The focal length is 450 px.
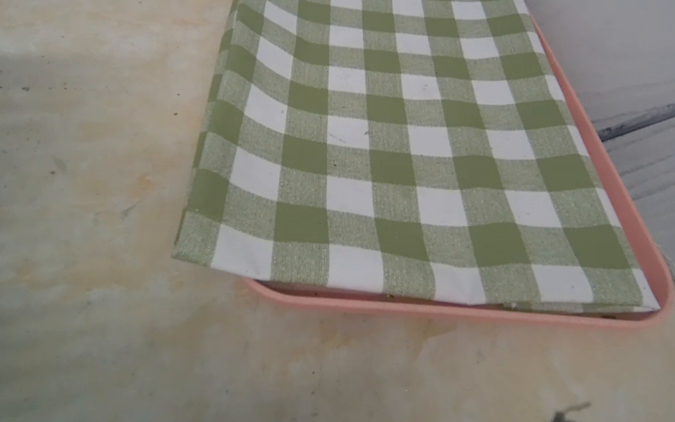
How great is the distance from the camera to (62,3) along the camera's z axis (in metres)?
0.289

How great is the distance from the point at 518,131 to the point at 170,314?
21.2 cm

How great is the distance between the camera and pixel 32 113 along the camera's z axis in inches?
9.09

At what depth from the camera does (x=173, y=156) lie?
230 mm

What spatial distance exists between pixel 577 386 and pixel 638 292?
5.2cm

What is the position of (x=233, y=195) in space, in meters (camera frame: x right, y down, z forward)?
(-0.046, -0.007, 0.196)

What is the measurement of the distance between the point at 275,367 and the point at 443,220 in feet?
0.340

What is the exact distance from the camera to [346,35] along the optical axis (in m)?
0.304

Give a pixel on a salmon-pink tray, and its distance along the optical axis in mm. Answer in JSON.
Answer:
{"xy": [461, 310], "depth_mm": 191}

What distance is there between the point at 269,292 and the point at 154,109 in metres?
0.130

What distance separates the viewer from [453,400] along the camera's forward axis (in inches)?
7.16

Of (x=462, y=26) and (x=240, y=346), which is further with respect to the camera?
(x=462, y=26)

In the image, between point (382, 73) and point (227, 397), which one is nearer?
point (227, 397)

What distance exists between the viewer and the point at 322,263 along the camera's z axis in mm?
190

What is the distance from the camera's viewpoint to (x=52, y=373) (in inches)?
6.52

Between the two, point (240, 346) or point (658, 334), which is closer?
point (240, 346)

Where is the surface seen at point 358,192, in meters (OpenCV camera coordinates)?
(0.010, -0.009, 0.225)

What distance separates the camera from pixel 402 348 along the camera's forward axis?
191mm
